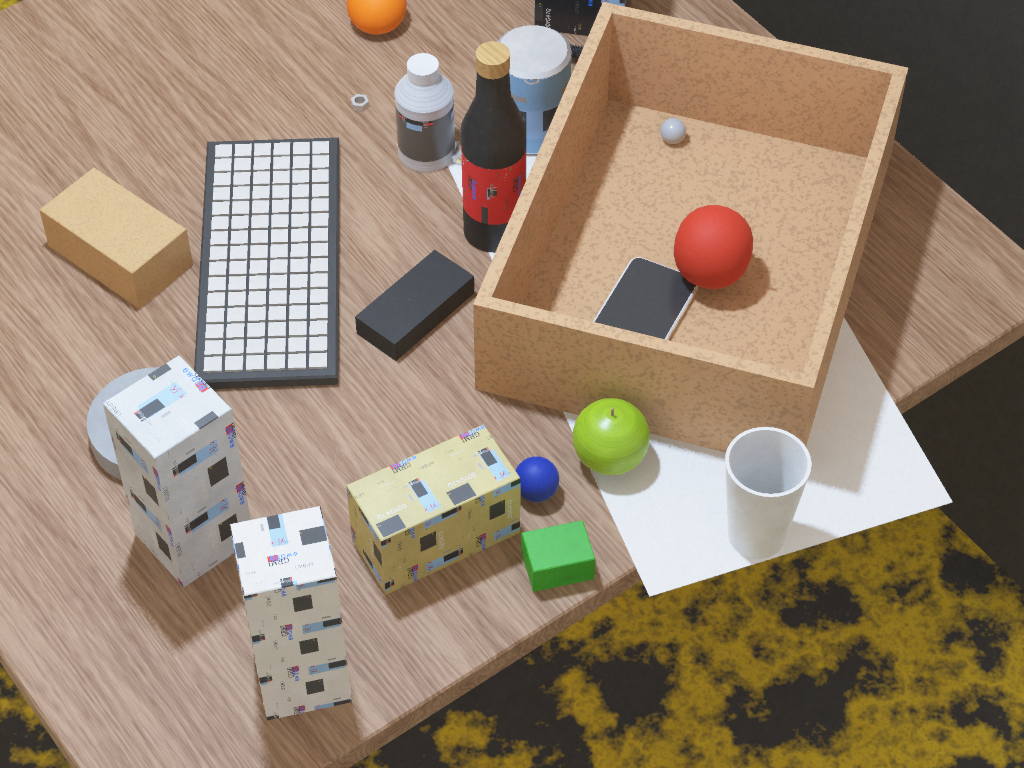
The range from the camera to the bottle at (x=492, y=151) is 195 centimeters.
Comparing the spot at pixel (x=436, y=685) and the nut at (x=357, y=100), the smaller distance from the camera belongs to the spot at pixel (x=436, y=685).
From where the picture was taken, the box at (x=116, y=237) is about 201 centimeters away.
